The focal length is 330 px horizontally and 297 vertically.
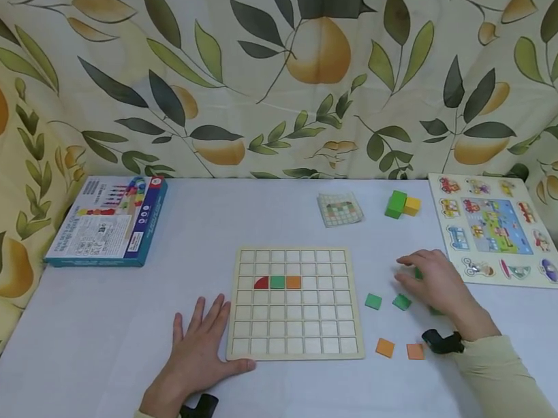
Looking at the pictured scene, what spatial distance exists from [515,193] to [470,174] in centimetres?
10.5

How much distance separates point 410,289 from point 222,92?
48.6 cm

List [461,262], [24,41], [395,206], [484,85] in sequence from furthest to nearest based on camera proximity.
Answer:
[395,206] → [461,262] → [484,85] → [24,41]

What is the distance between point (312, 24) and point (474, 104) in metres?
0.352

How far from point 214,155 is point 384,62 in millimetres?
383

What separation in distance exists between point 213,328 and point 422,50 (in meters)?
0.583

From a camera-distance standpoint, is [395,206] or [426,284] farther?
[395,206]

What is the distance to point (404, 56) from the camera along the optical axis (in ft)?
1.625

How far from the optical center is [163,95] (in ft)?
1.852

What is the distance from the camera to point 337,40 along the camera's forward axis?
0.461m

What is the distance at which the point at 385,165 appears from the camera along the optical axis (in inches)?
28.65

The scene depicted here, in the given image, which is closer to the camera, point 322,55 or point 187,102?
point 322,55

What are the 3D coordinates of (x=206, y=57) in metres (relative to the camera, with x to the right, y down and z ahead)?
(-0.108, -0.252, 0.489)

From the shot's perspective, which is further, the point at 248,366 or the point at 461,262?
the point at 461,262

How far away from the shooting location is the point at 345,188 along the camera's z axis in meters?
0.739

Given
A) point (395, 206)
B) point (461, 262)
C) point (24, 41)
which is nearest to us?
point (24, 41)

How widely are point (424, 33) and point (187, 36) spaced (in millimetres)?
344

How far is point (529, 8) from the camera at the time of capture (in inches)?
17.53

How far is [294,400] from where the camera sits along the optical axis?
47.5 centimetres

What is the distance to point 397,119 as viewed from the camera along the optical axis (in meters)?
0.603

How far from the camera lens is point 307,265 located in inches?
24.69

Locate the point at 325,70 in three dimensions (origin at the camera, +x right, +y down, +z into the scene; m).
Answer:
(0.074, -0.245, 0.512)

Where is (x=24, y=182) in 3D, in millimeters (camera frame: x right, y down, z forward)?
(-408, -48, 539)
